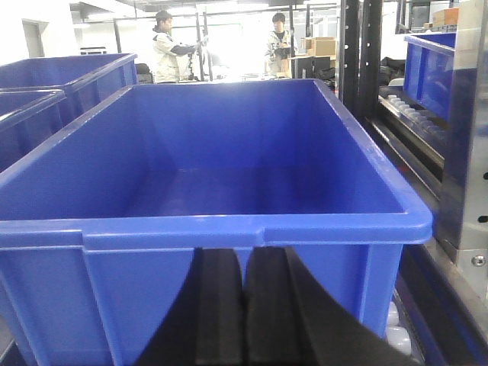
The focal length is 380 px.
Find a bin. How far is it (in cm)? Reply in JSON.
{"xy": [429, 64], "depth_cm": 95.7}
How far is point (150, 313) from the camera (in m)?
0.303
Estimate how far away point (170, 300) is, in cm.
29.5
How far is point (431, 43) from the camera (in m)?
0.914
